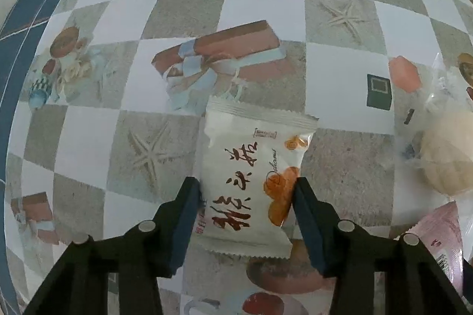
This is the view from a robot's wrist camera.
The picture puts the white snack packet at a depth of 12 centimeters.
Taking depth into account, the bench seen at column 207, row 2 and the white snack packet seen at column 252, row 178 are 15 centimeters apart.
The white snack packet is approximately 5 centimeters in width.
